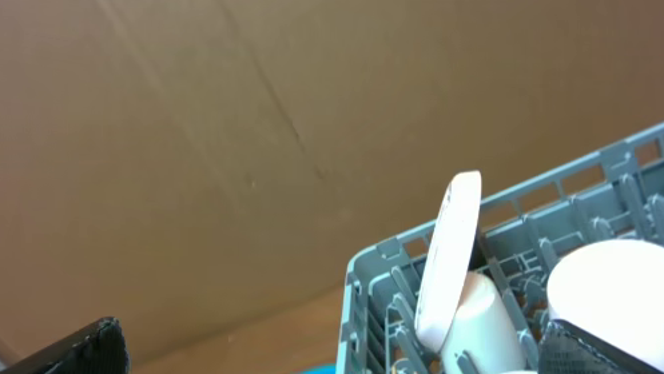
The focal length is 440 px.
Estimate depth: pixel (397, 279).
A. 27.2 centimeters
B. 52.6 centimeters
B.

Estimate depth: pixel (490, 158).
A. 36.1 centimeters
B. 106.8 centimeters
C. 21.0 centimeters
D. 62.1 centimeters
D.

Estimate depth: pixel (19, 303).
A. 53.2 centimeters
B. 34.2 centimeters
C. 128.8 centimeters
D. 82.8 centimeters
D.

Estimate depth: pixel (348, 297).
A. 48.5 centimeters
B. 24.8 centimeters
A.

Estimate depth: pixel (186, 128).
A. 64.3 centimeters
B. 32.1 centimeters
A.

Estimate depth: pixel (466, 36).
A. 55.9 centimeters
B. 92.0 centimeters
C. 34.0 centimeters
A.

